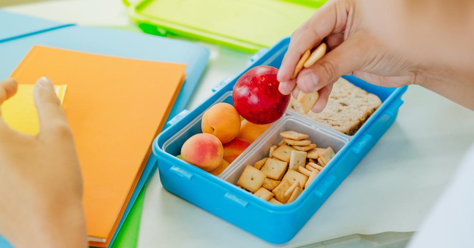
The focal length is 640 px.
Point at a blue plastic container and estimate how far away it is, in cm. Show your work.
Pixel: (248, 203)
Opposite edges: (166, 188), (394, 120)
Span in the image = √((394 - 166)² + (188 - 120)²) = 238 px
Real span ≈ 22.4 cm
Distance = focal length × real span / span in the image = 640 × 22.4 / 238 = 60.2 cm
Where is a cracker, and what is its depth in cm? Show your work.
Pixel: (294, 135)
Opposite edges: (279, 134), (309, 137)
Span in the image = √((309 - 279)² + (137 - 134)²) = 30 px
Real span ≈ 3.0 cm
Distance = focal length × real span / span in the image = 640 × 3.0 / 30 = 64.0 cm
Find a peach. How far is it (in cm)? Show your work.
Pixel: (203, 151)
Opposite edges: (181, 147), (222, 155)
Span in the image = √((222 - 181)² + (155 - 147)²) = 42 px
Real span ≈ 3.9 cm
Distance = focal length × real span / span in the image = 640 × 3.9 / 42 = 59.4 cm
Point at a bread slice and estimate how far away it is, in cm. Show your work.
Pixel: (344, 108)
Opposite edges: (290, 109), (381, 103)
Span in the image = √((381 - 290)² + (109 - 103)²) = 91 px
Real span ≈ 10.1 cm
Distance = focal length × real span / span in the image = 640 × 10.1 / 91 = 71.0 cm
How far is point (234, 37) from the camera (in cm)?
83.8
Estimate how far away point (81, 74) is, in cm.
74.9
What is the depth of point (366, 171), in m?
0.652
